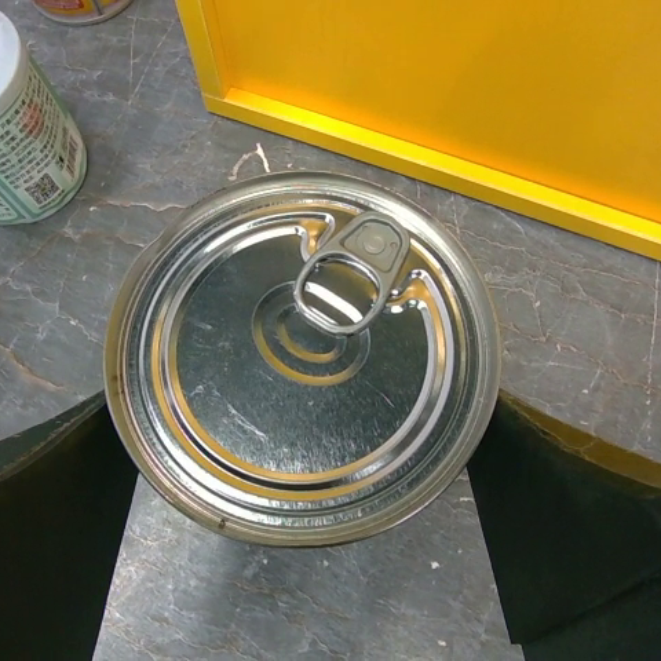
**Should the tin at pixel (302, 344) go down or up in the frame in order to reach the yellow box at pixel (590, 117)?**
up

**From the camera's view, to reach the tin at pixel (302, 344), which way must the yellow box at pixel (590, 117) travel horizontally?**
left

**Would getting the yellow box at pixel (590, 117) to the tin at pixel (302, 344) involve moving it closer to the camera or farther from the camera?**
closer

